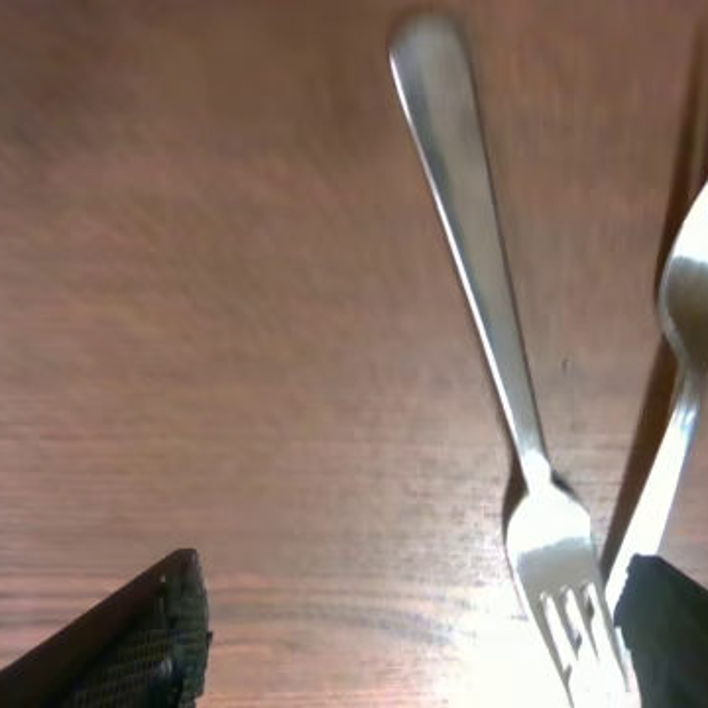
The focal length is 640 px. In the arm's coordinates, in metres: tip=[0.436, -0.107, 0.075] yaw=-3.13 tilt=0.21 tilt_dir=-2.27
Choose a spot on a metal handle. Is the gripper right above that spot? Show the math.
Metal handle: pixel (427, 48)
Where the gripper would land: (370, 401)
Gap right in the picture: about 0.014 m
Gap up in the picture: about 0.088 m
Picture right, in the arm's axes = (cos(yaw), sin(yaw)) = (cos(-3.13), sin(-3.13)) = (-1.000, -0.012)
Picture up, in the arm's axes = (-sin(yaw), cos(yaw)) = (0.012, -1.000)
Move = gap right * picture right + gap up * picture up = 0.014 * (-1.000, -0.012) + 0.088 * (0.012, -1.000) = (-0.013, -0.088) m
Target = tip + move = (0.436, -0.107) + (-0.013, -0.088) = (0.423, -0.195) m
Distance to move = sqrt((-0.013)^2 + (-0.088)^2) = 0.089 m
Lined up (within 0.02 m)? 0.089 >= 0.02, so no
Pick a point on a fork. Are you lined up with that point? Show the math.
Fork: pixel (549, 543)
Where the gripper would land: (370, 401)
Gap right in the picture: about 0.053 m
Gap up in the picture: about -0.048 m
Picture right, in the arm's axes = (cos(yaw), sin(yaw)) = (cos(-3.13), sin(-3.13)) = (-1.000, -0.012)
Picture up, in the arm's axes = (-sin(yaw), cos(yaw)) = (0.012, -1.000)
Move = gap right * picture right + gap up * picture up = 0.053 * (-1.000, -0.012) + (-0.048) * (0.012, -1.000) = (-0.054, 0.047) m
Target = tip + move = (0.436, -0.107) + (-0.054, 0.047) = (0.382, -0.060) m
Distance to move = sqrt((-0.054)^2 + 0.047^2) = 0.072 m
Lined up (within 0.02 m)? 0.072 >= 0.02, so no
